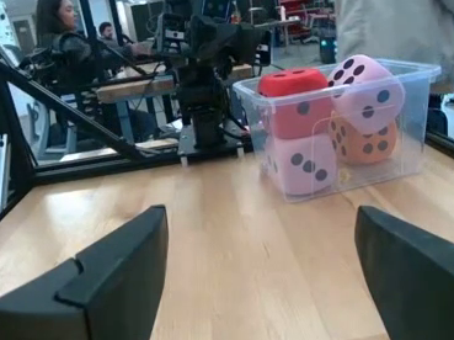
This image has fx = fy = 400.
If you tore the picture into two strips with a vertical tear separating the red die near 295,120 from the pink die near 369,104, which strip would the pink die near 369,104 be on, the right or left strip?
right
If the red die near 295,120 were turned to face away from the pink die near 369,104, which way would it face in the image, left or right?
left
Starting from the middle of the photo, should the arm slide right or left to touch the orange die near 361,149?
right
